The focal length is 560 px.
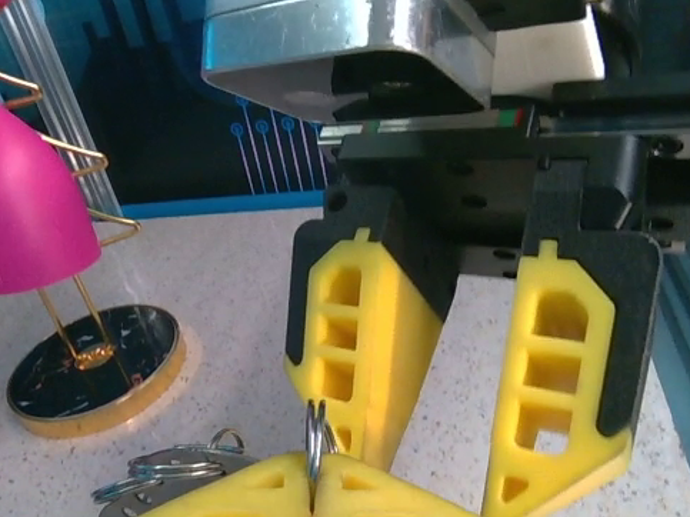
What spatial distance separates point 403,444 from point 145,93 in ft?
1.969

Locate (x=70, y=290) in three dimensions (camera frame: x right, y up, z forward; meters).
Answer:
(-0.319, -0.037, 0.624)

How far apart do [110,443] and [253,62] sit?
0.396 meters

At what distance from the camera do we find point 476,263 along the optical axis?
0.174 metres

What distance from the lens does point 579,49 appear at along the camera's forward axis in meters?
0.116

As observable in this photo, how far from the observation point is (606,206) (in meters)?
0.114

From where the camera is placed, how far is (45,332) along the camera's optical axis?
558mm

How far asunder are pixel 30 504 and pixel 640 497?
39.1 centimetres

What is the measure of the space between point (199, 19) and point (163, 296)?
348 mm

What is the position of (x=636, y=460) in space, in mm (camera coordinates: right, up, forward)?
(171, -119, 332)

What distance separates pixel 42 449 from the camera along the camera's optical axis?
0.412 meters

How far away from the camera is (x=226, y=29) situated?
9.3cm

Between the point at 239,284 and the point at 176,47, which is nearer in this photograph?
the point at 239,284

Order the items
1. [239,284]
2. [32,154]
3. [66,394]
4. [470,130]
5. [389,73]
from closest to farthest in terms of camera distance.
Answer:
[389,73] < [470,130] < [32,154] < [66,394] < [239,284]

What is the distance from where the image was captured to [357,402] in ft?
0.438

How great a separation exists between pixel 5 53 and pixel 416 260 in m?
0.766

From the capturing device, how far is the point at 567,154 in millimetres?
121

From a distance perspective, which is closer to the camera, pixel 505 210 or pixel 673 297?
pixel 505 210

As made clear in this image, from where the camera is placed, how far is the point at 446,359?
43.2 centimetres

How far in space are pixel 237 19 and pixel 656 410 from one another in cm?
37.1

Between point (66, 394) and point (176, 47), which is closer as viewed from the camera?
point (66, 394)

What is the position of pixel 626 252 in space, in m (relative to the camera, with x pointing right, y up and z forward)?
(0.054, 0.001, 0.110)

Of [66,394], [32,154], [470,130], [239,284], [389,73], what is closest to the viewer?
[389,73]
